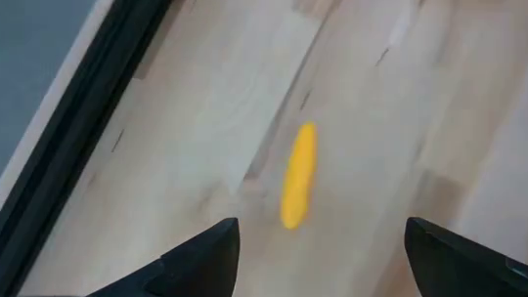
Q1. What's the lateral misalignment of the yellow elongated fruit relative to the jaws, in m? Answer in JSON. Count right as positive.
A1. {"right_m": -0.007}

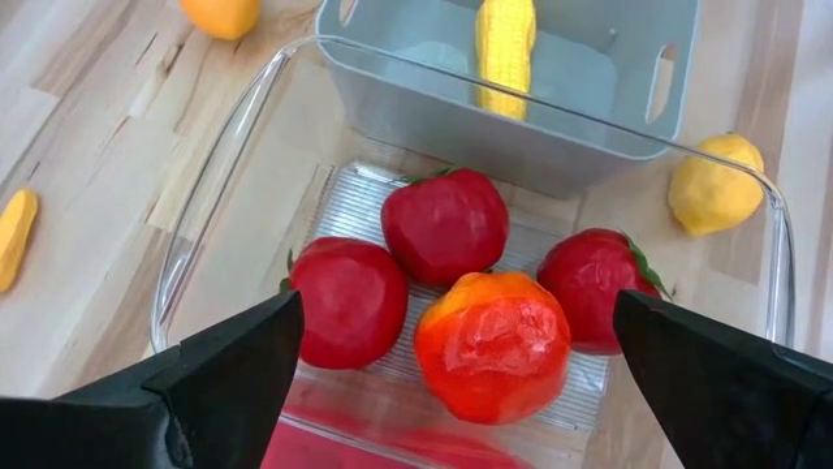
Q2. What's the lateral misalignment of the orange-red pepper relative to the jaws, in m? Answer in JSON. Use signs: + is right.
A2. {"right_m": 0.022}

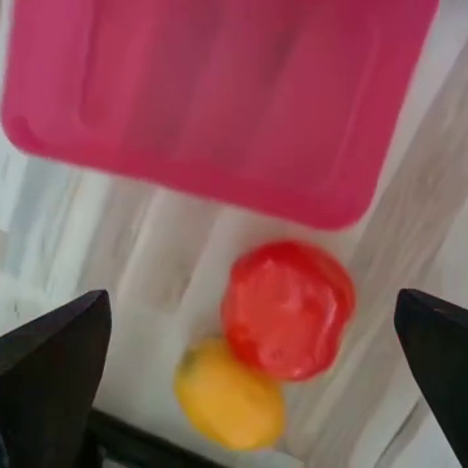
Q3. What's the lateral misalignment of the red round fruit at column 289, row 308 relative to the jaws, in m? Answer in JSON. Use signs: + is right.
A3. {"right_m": 0.031}

